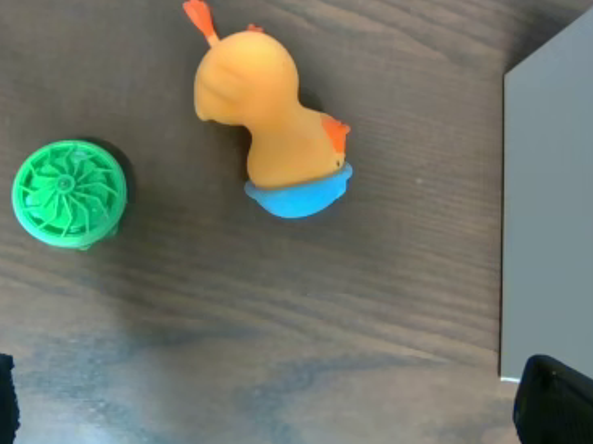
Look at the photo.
left or right: which way does the green round toy at column 70, row 180 go to reach the orange duck toy at column 246, row 81?
Answer:
right
Does a forward move of 33 cm leave the gripper's fingertips short of the orange duck toy at column 246, row 81?
Answer:
no
To head to the orange duck toy at column 246, row 81, should the green round toy at column 70, row 180 move down or up in the image?
Answer:
up
